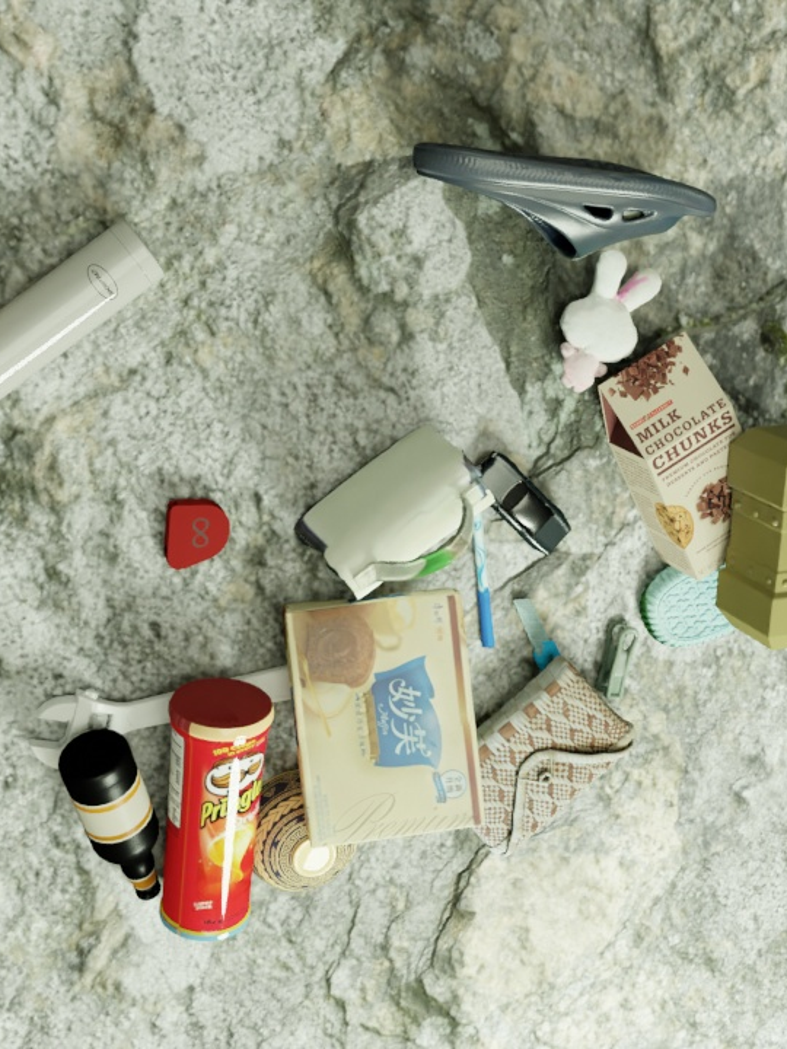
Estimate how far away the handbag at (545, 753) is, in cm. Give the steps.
Edge pixels: (476, 832), (610, 706)
Real size ≈ 17.5 cm
Size in pixels = √((610 - 476)² + (832 - 706)²) = 184 px
Focal length ≈ 1340 px
Distance = focal length × real size / size in pixels = 1340 × 17.5 / 184 = 127.4 cm
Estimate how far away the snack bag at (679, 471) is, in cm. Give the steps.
Edge pixels: (622, 369), (715, 573)
Real size ≈ 20.5 cm
Size in pixels = √((715 - 622)² + (573 - 369)²) = 224 px
Distance = focal length × real size / size in pixels = 1340 × 20.5 / 224 = 122.6 cm
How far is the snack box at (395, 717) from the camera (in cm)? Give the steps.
Edge pixels: (374, 598), (400, 837)
Real size ≈ 20.8 cm
Size in pixels = √((400 - 374)² + (837 - 598)²) = 240 px
Distance = focal length × real size / size in pixels = 1340 × 20.8 / 240 = 116.1 cm
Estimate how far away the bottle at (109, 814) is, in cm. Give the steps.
Edge pixels: (84, 732), (147, 900)
Real size ≈ 15.2 cm
Size in pixels = √((147 - 84)² + (900 - 732)²) = 179 px
Distance = focal length × real size / size in pixels = 1340 × 15.2 / 179 = 113.8 cm
